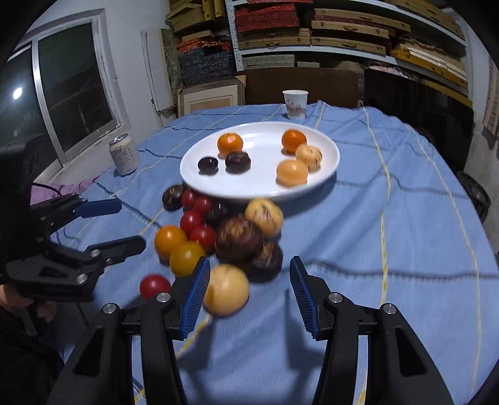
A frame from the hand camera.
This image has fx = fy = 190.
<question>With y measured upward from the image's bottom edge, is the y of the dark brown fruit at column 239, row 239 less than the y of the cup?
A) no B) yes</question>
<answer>B</answer>
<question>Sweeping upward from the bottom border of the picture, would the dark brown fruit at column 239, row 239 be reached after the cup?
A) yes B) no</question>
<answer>B</answer>
